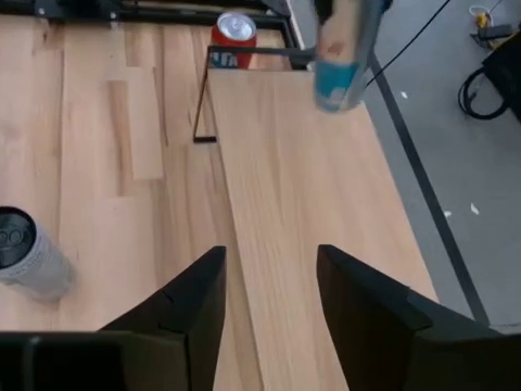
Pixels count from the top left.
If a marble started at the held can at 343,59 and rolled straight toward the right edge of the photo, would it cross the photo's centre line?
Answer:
No
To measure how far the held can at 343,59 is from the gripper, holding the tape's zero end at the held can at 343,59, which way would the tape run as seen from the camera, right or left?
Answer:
Left
